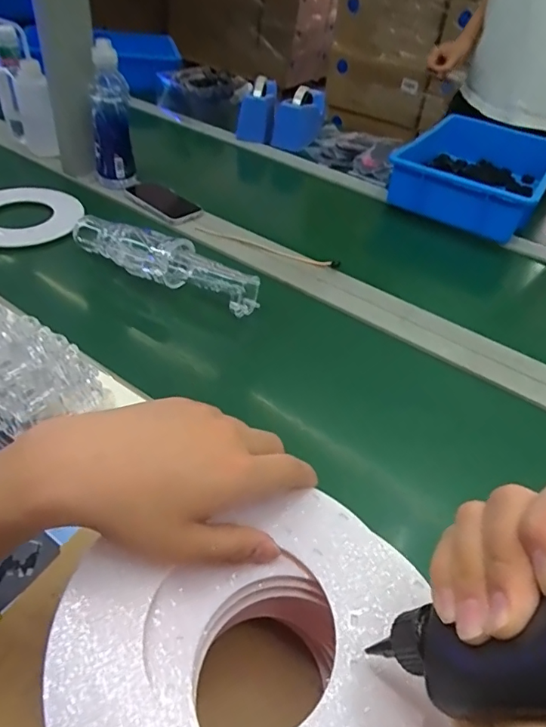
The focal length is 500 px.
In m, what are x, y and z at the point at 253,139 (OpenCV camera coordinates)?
(-0.047, -0.537, 1.180)

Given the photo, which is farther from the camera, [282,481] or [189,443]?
[282,481]

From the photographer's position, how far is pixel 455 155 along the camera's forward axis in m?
1.203

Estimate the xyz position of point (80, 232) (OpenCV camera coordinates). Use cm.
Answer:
(-30.6, -20.8, 78.4)

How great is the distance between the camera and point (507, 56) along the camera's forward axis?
1188 millimetres

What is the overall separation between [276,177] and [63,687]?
3.927 ft

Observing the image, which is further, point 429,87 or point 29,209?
point 429,87

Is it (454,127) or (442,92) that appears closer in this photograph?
(454,127)

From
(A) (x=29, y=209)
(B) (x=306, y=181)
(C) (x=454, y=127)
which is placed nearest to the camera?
(A) (x=29, y=209)

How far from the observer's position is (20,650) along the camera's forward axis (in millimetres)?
365

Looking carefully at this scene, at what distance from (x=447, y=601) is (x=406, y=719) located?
0.308 feet

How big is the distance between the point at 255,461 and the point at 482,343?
0.519 metres

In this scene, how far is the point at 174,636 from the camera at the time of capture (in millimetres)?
271

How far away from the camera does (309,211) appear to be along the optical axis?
1.502 meters

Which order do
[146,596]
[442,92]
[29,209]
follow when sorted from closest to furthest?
[146,596] < [29,209] < [442,92]

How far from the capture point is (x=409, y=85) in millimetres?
1883

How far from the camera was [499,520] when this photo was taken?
0.192 meters

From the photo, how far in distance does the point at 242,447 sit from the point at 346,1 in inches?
80.62

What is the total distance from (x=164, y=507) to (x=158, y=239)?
0.515m

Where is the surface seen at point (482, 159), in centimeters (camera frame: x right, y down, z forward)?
(48.4, -47.0, 114.3)

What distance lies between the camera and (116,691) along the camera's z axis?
0.246 m

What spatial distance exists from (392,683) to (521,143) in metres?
1.218

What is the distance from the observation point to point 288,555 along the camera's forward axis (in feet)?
0.993
